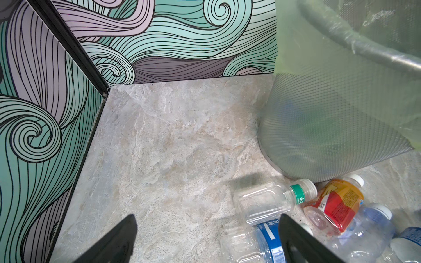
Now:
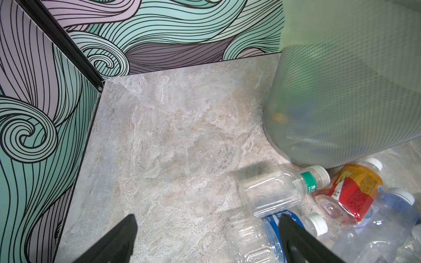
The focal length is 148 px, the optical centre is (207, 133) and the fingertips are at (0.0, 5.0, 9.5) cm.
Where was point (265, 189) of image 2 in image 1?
[258, 199]
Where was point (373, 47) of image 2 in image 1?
[345, 83]
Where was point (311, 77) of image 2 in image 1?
[299, 101]
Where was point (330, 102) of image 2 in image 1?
[316, 123]
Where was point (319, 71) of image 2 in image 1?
[305, 97]
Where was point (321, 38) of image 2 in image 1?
[306, 70]
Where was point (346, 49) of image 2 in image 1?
[326, 82]
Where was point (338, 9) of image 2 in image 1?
[319, 51]
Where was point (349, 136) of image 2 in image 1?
[333, 154]
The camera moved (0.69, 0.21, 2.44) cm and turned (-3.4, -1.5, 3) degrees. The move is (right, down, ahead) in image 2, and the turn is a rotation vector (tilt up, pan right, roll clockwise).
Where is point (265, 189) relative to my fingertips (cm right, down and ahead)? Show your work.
Same point in image 1: (258, 199)
Lens distortion: small
With the camera's turn undone = (258, 199) rotated by (3.4, 1.5, -3) degrees = (264, 187)
Shift in y = 187 - 189 = -2 px, too small to triangulate
Estimated depth ≈ 30.3 cm
Right of the camera ≈ 11.8 cm
Down from the camera ≈ 10.7 cm
Offset = (right, down, depth) - fingertips = (11.8, 10.7, 30.3) - (0.0, 5.0, 9.5) = (11.8, 5.7, 20.8) cm
Between the fingers? no
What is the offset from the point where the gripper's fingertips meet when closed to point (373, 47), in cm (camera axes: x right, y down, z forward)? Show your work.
Same point in image 1: (345, 83)
Lens distortion: small
With the camera's turn undone = (345, 83) rotated by (3.4, 1.5, -3) degrees = (353, 64)
Shift in x = 353 - 373 = -20 px
Pixels from centre = 353 - 207 = 146 px
Depth = (focal length × move right - pixels from centre × move ahead) / shift = (148 × 0.69 - 146 × 2.44) / (-20) = (102.12 - 356.24) / (-20) = -254.12 / (-20) = 12.7 cm
Right of the camera ≈ 14.3 cm
Down from the camera ≈ -7.0 cm
Offset = (right, down, depth) - fingertips = (14.3, -7.0, 12.7) - (0.0, 5.0, 9.5) = (14.3, -12.0, 3.2) cm
Between the fingers? no
